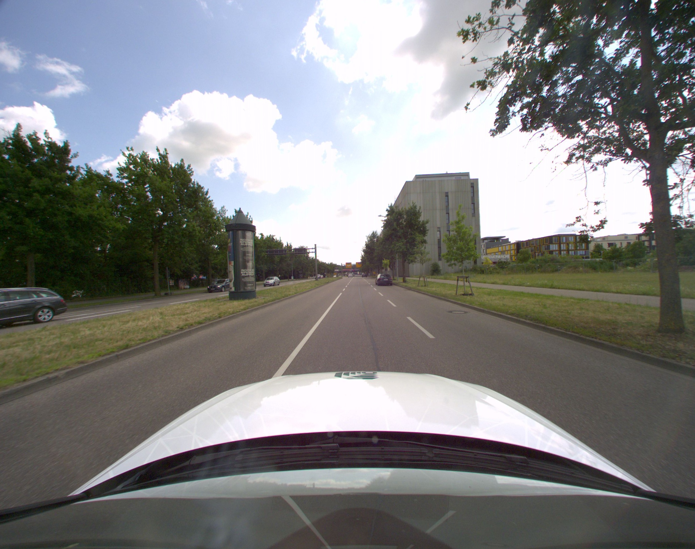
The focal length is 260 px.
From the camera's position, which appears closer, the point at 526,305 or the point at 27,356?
the point at 27,356

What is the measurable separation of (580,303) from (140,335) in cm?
1423

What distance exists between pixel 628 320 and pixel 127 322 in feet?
45.5

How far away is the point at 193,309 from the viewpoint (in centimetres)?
1060

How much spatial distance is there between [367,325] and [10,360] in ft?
22.4

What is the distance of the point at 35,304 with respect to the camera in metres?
10.4

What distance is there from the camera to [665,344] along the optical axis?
4570 millimetres

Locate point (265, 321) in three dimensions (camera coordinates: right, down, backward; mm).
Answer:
(-2849, 1572, -8553)

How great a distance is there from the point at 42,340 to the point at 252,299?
7465 millimetres

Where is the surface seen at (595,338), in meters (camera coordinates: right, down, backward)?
(4.94, 1.31, -5.28)

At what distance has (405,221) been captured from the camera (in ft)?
109

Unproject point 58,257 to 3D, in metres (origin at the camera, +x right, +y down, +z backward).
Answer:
(-20.51, -1.10, -18.17)

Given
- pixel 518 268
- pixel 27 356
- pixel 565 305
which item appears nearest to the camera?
pixel 27 356

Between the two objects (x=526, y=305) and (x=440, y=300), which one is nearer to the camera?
(x=526, y=305)

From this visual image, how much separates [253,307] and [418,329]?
24.0ft

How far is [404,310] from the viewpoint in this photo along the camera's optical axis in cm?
1048

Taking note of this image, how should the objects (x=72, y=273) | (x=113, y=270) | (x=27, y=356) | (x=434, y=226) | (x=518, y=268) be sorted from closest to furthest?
(x=27, y=356)
(x=72, y=273)
(x=113, y=270)
(x=518, y=268)
(x=434, y=226)

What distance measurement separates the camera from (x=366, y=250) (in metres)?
73.4

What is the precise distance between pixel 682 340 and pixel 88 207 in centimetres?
2741

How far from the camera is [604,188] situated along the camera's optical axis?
25.2ft

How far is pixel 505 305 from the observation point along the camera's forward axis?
412 inches

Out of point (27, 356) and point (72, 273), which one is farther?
point (72, 273)

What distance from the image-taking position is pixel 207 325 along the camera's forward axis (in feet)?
24.3
